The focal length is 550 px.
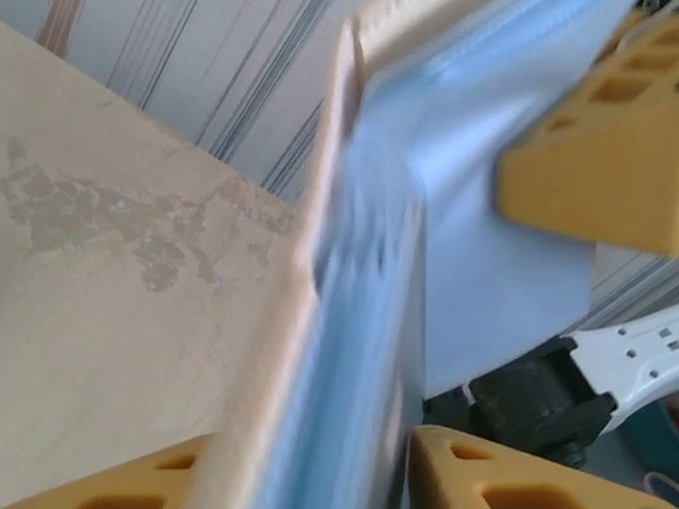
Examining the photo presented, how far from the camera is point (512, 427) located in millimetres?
380

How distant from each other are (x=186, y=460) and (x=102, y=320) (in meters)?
0.322

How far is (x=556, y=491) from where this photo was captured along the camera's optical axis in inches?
2.79

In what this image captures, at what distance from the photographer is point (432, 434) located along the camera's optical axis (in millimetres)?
87

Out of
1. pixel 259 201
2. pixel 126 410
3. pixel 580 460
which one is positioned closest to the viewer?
pixel 126 410

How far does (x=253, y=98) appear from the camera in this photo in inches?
24.62

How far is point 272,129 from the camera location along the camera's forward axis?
2.113ft

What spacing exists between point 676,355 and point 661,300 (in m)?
0.352

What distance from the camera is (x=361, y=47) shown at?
0.085 meters

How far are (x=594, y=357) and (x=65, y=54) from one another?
0.618 metres

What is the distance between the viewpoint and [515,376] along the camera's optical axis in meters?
0.394

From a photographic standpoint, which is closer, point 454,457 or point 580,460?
point 454,457

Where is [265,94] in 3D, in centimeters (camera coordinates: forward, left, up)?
(62.2, 8.5, 18.2)

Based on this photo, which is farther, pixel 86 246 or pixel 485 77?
pixel 86 246

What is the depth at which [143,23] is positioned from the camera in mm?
588

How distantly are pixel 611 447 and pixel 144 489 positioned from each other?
73.2cm

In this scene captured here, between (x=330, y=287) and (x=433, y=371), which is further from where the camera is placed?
(x=433, y=371)

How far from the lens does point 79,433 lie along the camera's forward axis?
0.310 meters

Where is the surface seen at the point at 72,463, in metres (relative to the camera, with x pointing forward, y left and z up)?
(0.297, 0.147, -0.115)

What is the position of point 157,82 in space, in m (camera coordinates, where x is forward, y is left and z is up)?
(0.622, 0.209, 0.198)

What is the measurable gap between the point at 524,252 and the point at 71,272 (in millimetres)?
343

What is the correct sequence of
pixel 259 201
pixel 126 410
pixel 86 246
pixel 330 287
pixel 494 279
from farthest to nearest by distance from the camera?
pixel 259 201, pixel 86 246, pixel 126 410, pixel 494 279, pixel 330 287

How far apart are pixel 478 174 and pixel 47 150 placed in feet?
1.427
